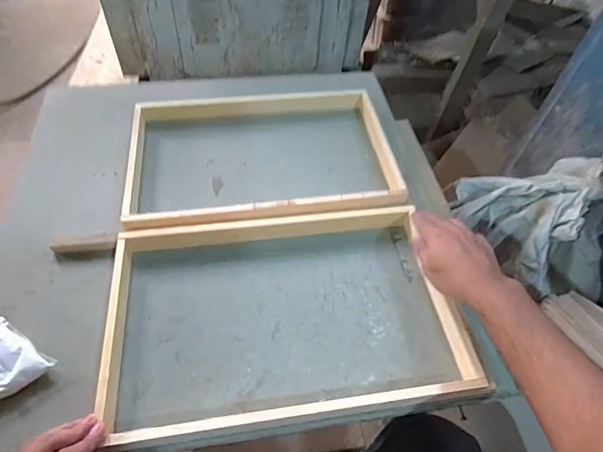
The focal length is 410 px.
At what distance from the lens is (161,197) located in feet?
1.902

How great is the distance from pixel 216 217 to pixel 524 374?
1.279 feet

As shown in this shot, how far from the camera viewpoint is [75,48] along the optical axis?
1.568 meters

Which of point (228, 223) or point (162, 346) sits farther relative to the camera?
point (228, 223)

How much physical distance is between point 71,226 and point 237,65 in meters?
0.963

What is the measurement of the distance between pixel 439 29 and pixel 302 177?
1.307m

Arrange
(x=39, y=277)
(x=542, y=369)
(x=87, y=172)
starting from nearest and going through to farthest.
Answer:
1. (x=542, y=369)
2. (x=39, y=277)
3. (x=87, y=172)

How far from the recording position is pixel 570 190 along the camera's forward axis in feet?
2.010

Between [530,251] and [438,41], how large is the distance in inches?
40.17

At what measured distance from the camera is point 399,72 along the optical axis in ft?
4.371

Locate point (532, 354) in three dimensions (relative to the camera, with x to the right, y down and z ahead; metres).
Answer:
(0.193, 0.107, 0.342)

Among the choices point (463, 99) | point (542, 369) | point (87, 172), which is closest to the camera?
point (542, 369)

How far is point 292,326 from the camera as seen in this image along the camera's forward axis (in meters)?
0.482

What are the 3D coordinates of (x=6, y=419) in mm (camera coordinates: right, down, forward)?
(-294, 193, 407)

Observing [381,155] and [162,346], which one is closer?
[162,346]

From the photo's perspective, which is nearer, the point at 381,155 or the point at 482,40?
the point at 381,155

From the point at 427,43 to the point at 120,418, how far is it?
1.441 meters

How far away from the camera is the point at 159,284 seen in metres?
0.506

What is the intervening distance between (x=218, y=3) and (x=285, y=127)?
0.695 m

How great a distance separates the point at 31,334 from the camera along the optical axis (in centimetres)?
45.0

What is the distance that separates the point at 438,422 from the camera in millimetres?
511

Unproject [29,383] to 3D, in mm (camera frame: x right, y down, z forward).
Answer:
(-281, 163, 422)

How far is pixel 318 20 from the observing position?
1.291 meters
